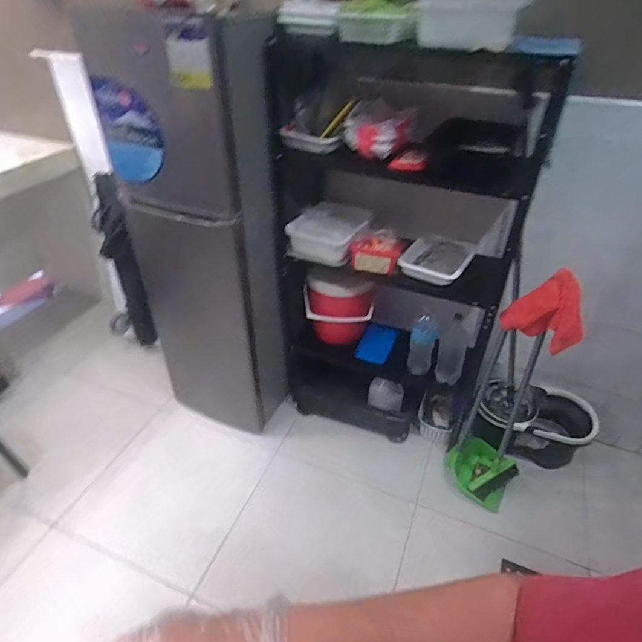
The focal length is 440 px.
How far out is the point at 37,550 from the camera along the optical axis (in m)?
1.564

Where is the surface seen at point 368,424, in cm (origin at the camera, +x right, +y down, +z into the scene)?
(20.4, 44.6, 189.8)

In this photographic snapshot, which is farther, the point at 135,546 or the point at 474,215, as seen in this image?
the point at 135,546

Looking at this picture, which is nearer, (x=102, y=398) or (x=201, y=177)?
(x=201, y=177)

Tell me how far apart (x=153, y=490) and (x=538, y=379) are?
1.571m

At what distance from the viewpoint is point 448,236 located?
4.864 ft

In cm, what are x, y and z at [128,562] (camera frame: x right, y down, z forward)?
(-65.9, 82.7, 151.0)

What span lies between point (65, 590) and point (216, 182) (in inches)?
55.81

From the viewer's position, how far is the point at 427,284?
1419mm

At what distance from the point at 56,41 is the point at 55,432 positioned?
1.668 meters

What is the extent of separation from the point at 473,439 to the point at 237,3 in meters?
1.704

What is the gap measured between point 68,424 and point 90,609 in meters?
0.824

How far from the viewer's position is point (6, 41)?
1.927 meters

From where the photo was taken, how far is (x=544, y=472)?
170.4cm

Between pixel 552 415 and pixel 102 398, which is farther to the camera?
pixel 102 398

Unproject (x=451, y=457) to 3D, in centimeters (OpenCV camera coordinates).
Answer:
(53.8, 56.3, 182.0)

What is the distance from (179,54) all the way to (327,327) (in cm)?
102.9

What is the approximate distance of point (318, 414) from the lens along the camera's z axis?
1935mm

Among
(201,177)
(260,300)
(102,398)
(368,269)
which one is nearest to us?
(201,177)

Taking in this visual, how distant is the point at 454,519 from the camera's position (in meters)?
1.622

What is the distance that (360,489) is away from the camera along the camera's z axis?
5.563 ft

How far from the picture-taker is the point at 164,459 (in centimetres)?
177.7

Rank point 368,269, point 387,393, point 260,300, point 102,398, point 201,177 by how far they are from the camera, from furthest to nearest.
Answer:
point 102,398
point 387,393
point 260,300
point 368,269
point 201,177
